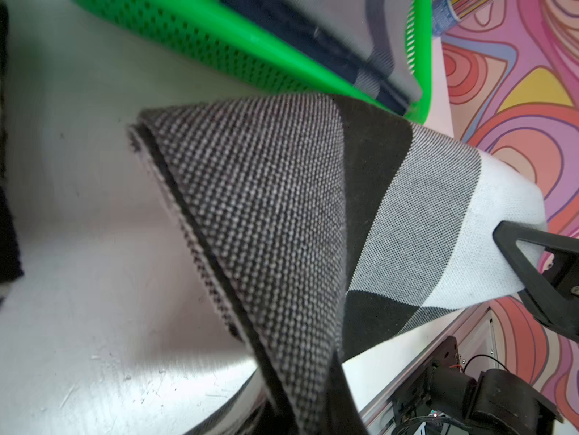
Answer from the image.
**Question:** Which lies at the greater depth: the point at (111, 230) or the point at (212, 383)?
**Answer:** The point at (212, 383)

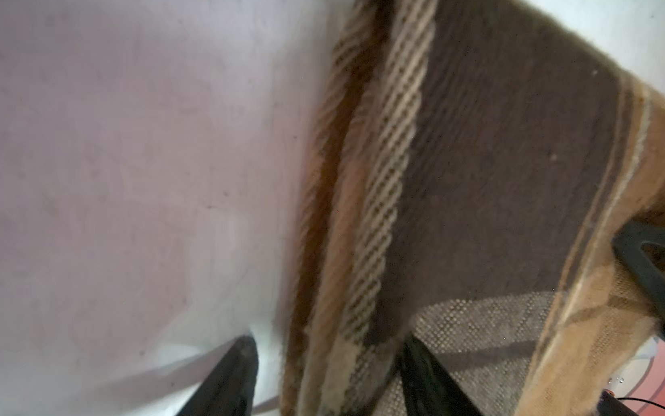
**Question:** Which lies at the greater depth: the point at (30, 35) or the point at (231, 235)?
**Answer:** The point at (231, 235)

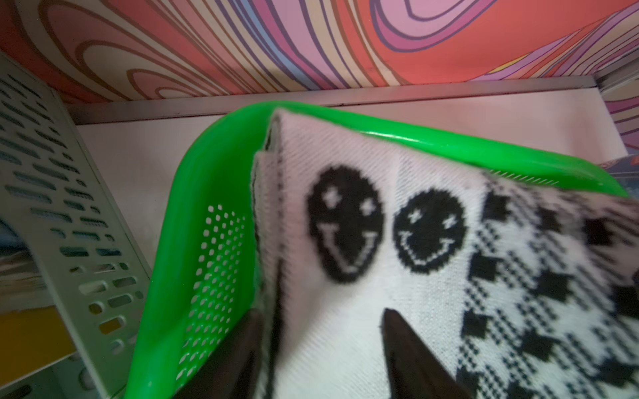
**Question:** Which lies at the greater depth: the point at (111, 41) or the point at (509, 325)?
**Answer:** The point at (111, 41)

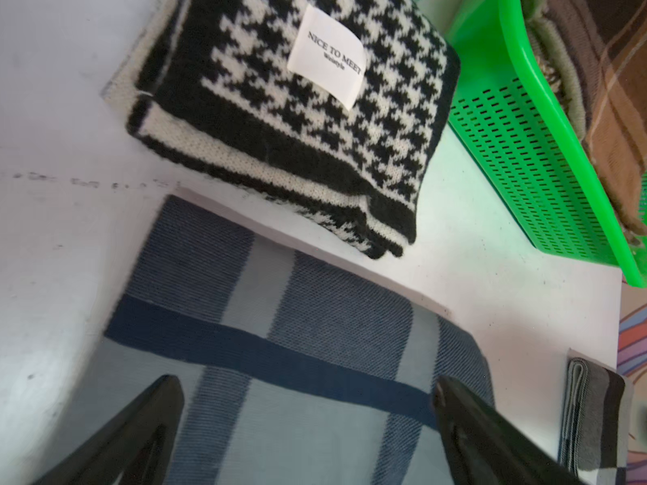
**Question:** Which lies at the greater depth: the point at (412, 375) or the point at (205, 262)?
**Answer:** The point at (412, 375)

